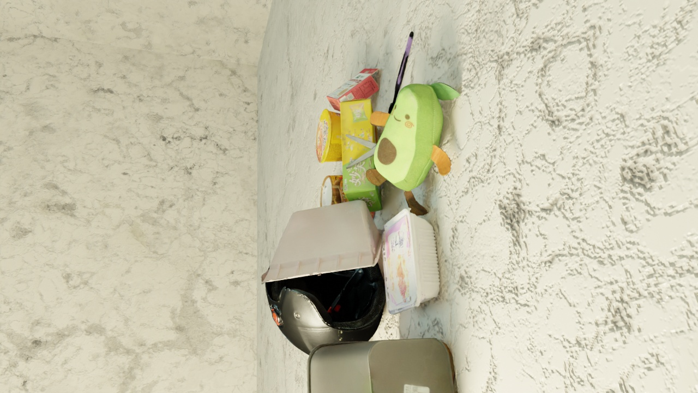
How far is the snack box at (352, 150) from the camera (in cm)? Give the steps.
Endpoints: (361, 99), (369, 210)
Real span ≈ 24.6 cm
Span in pixels = √((369 − 361)² + (210 − 99)²) = 111 px
Focal length ≈ 500 px
Depth = focal length × real span ÷ span in pixels = 500 × 24.6 ÷ 111 = 110.8 cm
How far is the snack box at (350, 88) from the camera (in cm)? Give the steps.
Endpoints: (331, 105), (379, 69)
Real span ≈ 15.0 cm
Span in pixels = √((379 − 331)² + (105 − 69)²) = 60 px
Depth = focal length × real span ÷ span in pixels = 500 × 15.0 ÷ 60 = 125.0 cm
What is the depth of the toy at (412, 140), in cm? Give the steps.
Endpoints: (432, 83), (417, 215)
Real span ≈ 23.7 cm
Span in pixels = √((432 − 417)² + (215 − 83)²) = 133 px
Depth = focal length × real span ÷ span in pixels = 500 × 23.7 ÷ 133 = 89.1 cm
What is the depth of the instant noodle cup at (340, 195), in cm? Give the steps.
Endpoints: (319, 200), (375, 212)
Real span ≈ 14.0 cm
Span in pixels = √((375 − 319)² + (212 − 200)²) = 57 px
Depth = focal length × real span ÷ span in pixels = 500 × 14.0 ÷ 57 = 122.8 cm
